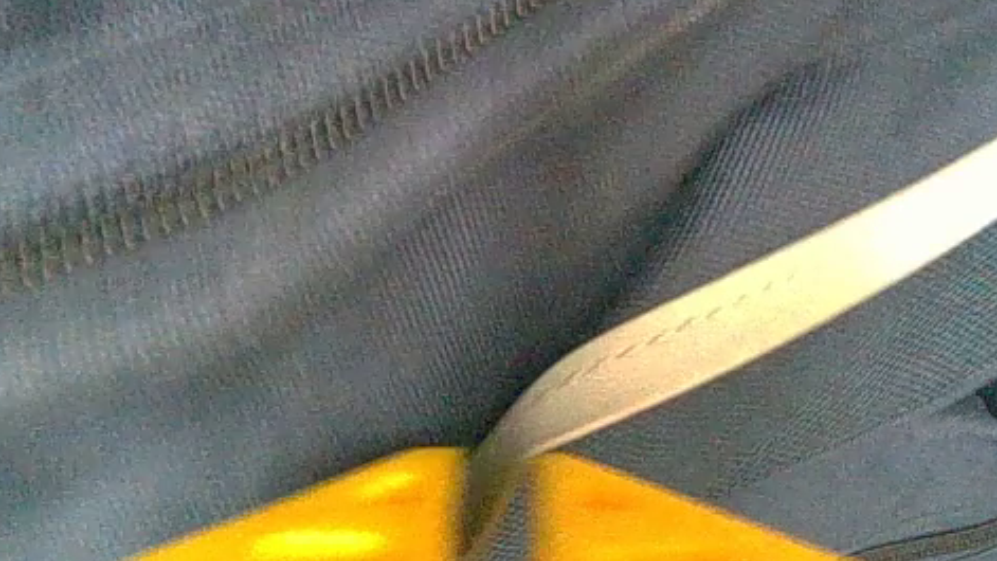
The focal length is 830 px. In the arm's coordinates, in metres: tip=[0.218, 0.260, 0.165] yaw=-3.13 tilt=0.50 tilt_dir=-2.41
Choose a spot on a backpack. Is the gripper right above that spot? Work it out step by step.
Backpack: at (307, 60)
Going straight down, the gripper lands at: (486, 478)
Error right in the picture ≈ -0.021 m
Error up in the picture ≈ 0.048 m
Picture right, in the arm's axes = (cos(yaw), sin(yaw)) = (cos(-3.13), sin(-3.13)) = (-1.000, -0.012)
Picture up, in the arm's axes = (-sin(yaw), cos(yaw)) = (0.012, -1.000)
Move = error right × picture right + error up × picture up = -0.021 × (-1.000, -0.012) + 0.048 × (0.012, -1.000) = (0.022, -0.048) m
Target = tip + move = (0.218, 0.260) + (0.022, -0.048) = (0.240, 0.212) m
Distance to move = √(0.022² + (-0.048)²) = 0.053 m
Lined up (within 0.02 m)? 0.053 ≥ 0.02, so no
